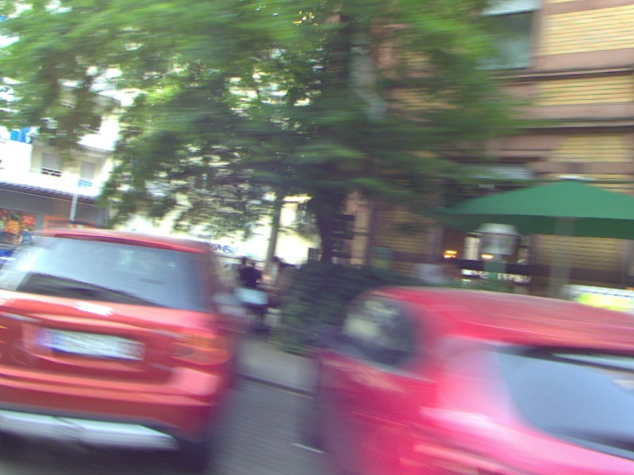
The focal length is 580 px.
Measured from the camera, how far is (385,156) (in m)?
7.39

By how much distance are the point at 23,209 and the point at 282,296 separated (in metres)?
23.7

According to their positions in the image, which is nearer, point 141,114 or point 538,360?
point 538,360

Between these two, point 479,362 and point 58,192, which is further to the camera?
point 58,192

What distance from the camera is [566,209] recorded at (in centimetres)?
827

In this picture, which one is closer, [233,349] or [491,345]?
[491,345]

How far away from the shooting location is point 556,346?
6.76 ft

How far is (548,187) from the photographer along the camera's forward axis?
9234 millimetres

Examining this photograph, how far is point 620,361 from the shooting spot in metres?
2.07

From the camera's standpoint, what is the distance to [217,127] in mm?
6632

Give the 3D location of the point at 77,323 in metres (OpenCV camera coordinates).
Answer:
(-1.44, 0.49, 3.35)

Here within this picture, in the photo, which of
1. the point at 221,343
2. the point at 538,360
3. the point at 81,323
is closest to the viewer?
the point at 538,360

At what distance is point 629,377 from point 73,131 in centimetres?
843

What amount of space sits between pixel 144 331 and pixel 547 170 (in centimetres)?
962

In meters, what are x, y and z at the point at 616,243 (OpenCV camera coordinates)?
(5.21, 0.11, 10.61)

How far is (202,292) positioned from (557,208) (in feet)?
20.2

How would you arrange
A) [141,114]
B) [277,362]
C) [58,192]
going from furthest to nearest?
[58,192], [277,362], [141,114]

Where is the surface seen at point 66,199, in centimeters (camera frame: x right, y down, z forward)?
(-1290, -189, 2899)

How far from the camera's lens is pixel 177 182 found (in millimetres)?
8087

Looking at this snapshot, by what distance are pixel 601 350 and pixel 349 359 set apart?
1850mm

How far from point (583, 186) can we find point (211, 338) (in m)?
7.27

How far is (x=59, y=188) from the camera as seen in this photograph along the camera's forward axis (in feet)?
96.9

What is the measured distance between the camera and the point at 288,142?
278 inches
